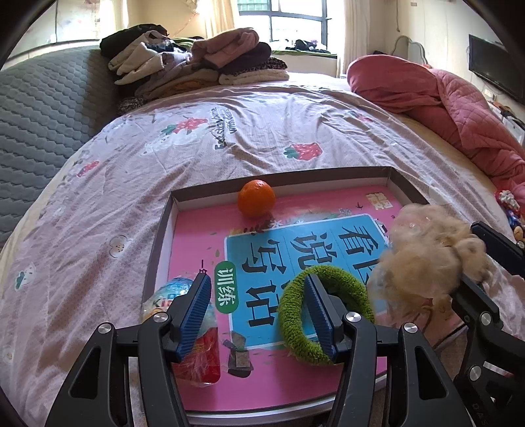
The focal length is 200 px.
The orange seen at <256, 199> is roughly 4.0 centimeters across.
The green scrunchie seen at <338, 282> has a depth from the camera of 14.1 centimeters.
